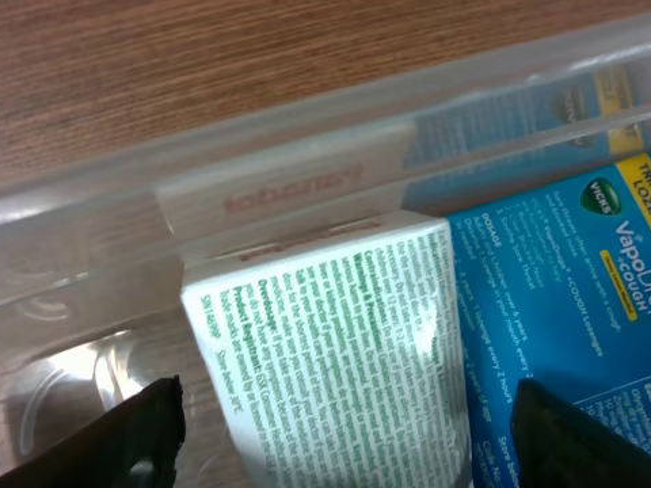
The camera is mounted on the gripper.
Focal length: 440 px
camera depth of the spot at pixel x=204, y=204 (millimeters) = 150
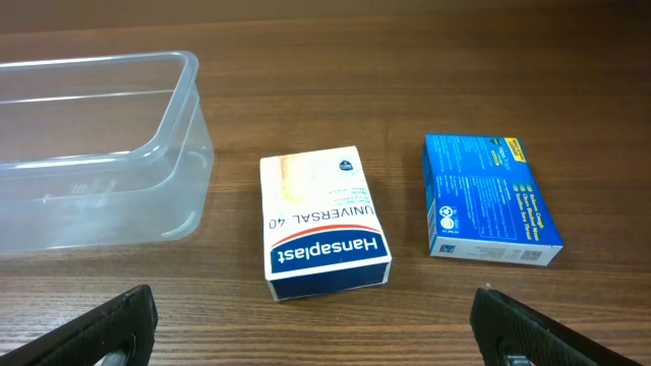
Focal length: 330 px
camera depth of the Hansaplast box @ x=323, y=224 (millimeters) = 220
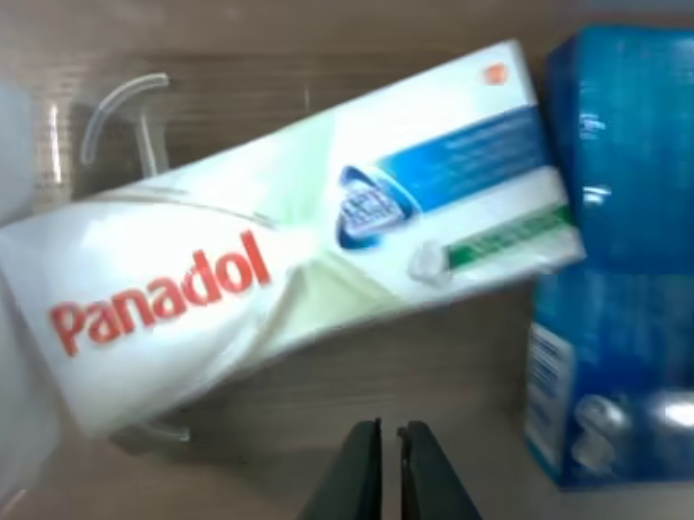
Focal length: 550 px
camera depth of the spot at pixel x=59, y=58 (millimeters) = 151
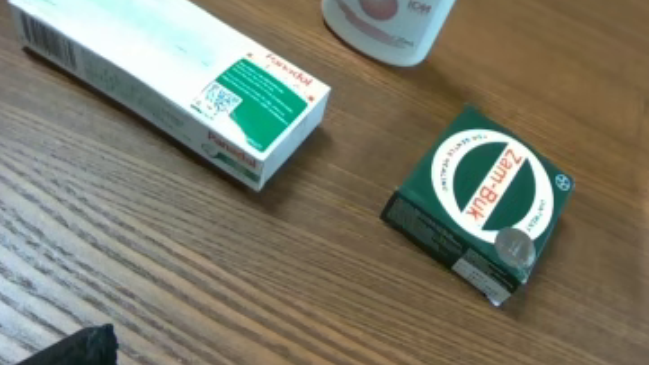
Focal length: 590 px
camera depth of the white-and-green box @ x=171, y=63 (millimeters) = 236
